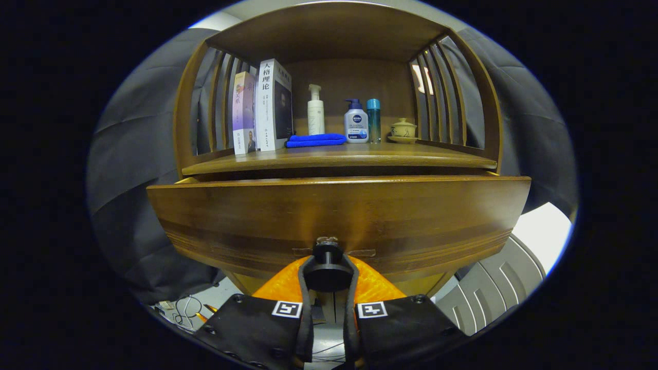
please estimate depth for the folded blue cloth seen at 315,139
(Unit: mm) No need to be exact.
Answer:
360
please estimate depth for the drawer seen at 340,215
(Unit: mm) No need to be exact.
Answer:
139
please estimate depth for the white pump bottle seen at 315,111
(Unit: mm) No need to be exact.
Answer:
380
